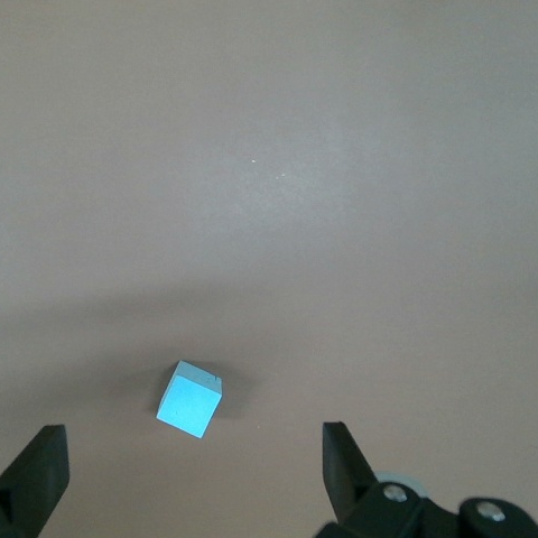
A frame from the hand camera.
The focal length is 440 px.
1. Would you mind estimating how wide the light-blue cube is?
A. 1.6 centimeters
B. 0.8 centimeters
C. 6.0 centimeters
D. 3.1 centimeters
C.
